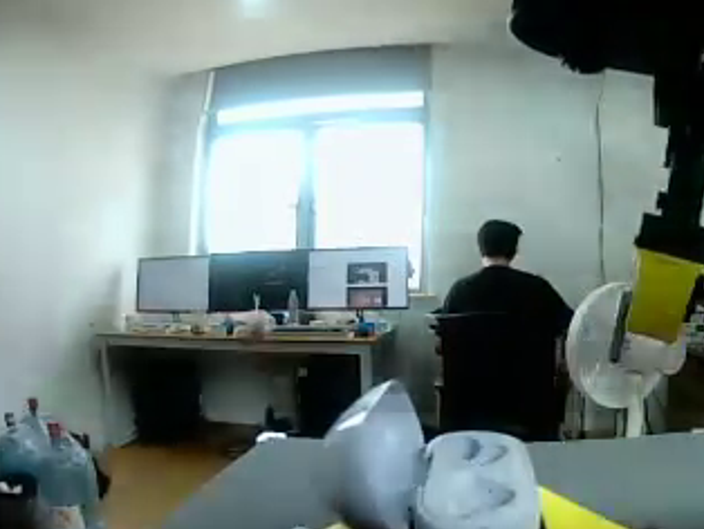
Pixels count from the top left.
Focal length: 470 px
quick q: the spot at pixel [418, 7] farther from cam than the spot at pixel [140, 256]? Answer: No
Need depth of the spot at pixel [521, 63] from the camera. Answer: 2.73 m
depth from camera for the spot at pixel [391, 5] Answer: 2.46 m
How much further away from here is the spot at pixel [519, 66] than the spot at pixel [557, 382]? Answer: 1.02 m
